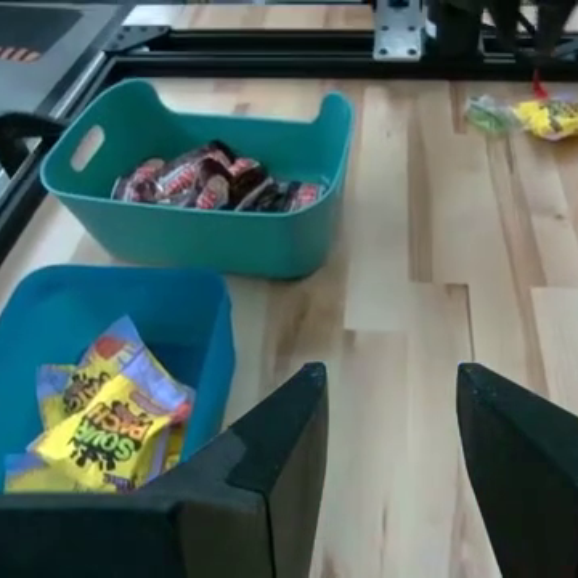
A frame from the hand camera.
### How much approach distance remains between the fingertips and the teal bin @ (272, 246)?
9.2 inches

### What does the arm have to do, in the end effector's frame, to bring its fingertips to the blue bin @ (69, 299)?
left 7.2 inches, down 2.3 inches, forward 8.0 inches

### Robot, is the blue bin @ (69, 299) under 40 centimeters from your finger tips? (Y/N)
Y

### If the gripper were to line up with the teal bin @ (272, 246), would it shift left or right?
left

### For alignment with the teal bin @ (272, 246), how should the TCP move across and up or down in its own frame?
left 2.3 inches, down 1.2 inches

